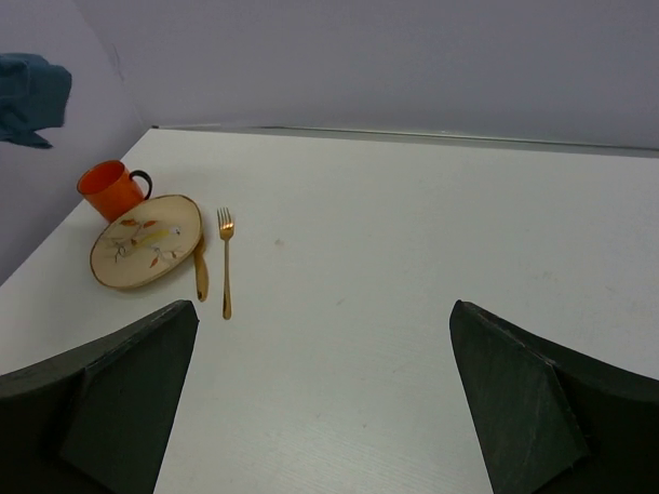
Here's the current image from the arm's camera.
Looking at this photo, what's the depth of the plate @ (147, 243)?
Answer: 707 mm
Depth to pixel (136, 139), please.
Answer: 995 mm
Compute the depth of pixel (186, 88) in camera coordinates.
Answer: 887 mm
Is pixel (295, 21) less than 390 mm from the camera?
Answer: nope
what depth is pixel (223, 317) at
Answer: 581 mm
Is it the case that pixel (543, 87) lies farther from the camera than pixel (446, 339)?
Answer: yep
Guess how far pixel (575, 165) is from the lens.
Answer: 619 mm
